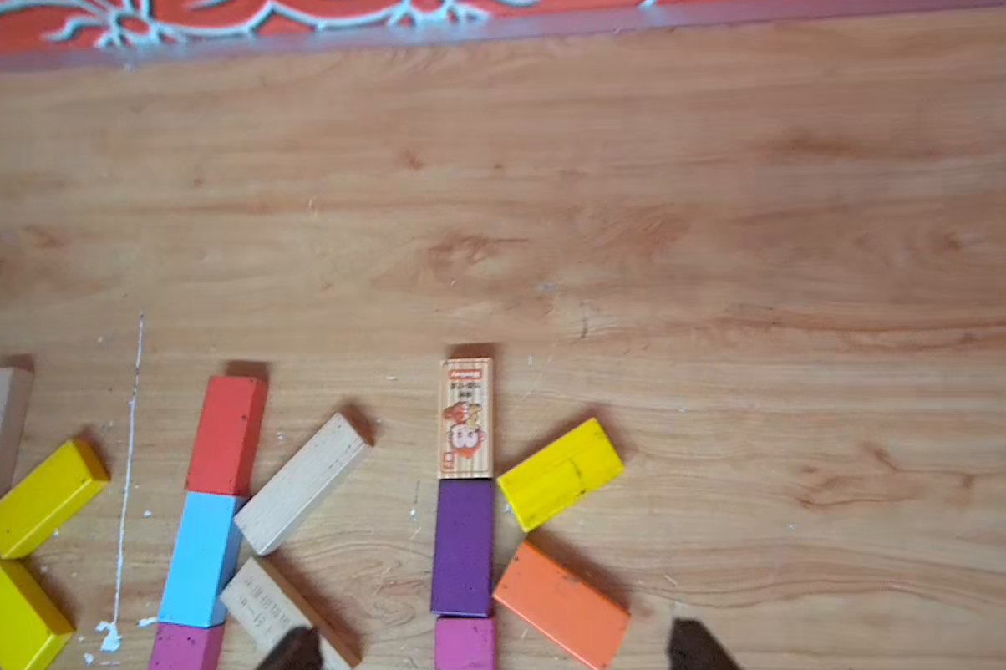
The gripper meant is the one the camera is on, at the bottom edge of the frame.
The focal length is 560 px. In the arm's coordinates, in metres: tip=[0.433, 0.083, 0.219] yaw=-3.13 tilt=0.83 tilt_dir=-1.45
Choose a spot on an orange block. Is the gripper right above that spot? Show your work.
Orange block: at (561, 606)
Where the gripper would land: (547, 596)
Offset right in the image ≈ 0.006 m
Offset up in the image ≈ -0.004 m
Image right, in the arm's axes = (cos(yaw), sin(yaw)) = (cos(-3.13), sin(-3.13)) = (-1.000, -0.012)
Image up, in the arm's axes = (-sin(yaw), cos(yaw)) = (0.012, -1.000)
Move = offset right · image right + offset up · image up = 0.006 · (-1.000, -0.012) + (-0.004) · (0.012, -1.000) = (-0.006, 0.004) m
New position = tip + move = (0.433, 0.083) + (-0.006, 0.004) = (0.427, 0.087) m
Length of the move = √((-0.006)² + 0.004²) = 0.007 m
Lined up (within 0.02 m)? 0.007 < 0.02, so yes
